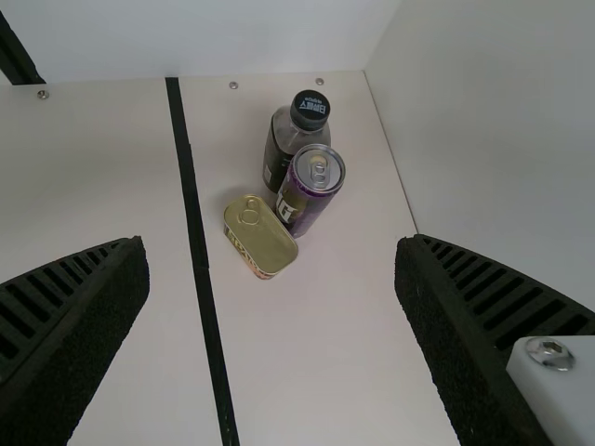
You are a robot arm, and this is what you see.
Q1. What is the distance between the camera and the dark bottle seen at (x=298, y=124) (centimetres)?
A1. approximately 37.7 centimetres

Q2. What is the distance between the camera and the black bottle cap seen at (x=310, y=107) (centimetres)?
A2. approximately 37.0 centimetres

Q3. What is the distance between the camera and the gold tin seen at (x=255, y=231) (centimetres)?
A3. approximately 43.6 centimetres

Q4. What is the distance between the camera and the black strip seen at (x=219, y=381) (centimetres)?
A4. approximately 41.6 centimetres

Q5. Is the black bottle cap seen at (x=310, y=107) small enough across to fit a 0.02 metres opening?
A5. no

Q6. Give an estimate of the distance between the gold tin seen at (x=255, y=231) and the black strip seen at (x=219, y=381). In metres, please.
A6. approximately 0.176 metres

